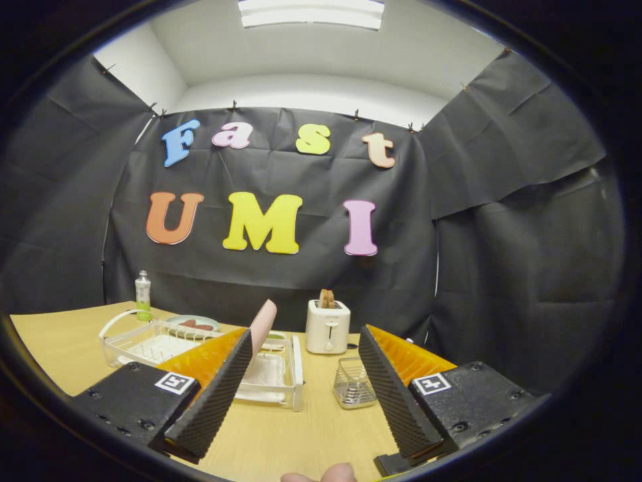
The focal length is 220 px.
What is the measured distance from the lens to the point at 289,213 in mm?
992

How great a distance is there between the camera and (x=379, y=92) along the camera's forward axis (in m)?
1.171

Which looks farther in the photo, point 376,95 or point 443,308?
point 376,95

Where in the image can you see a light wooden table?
[63, 335]

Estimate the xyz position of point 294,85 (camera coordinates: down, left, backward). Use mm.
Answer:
(-1261, 162, -1111)

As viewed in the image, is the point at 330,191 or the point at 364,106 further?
the point at 364,106

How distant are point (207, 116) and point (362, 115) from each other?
97.8 cm

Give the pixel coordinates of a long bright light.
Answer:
[310,12]

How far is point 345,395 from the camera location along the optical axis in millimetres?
282

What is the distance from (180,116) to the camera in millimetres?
891

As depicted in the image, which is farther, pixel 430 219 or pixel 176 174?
pixel 430 219

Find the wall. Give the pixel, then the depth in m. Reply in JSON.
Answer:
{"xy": [309, 91], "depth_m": 1.122}

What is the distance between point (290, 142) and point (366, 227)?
2.144 feet

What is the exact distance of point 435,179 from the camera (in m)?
1.043

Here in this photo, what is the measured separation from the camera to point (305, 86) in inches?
44.30

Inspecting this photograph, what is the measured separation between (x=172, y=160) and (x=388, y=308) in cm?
143.6

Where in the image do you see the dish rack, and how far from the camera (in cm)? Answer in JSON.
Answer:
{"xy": [166, 347], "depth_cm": 37.1}

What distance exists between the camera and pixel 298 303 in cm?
91.8

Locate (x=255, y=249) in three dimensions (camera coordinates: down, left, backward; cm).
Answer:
(4.2, 29.1, -93.5)

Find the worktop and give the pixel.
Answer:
(290, 436)

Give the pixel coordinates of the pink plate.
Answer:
[263, 325]

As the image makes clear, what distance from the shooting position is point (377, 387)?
8.6cm

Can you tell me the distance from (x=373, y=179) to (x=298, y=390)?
3.639ft
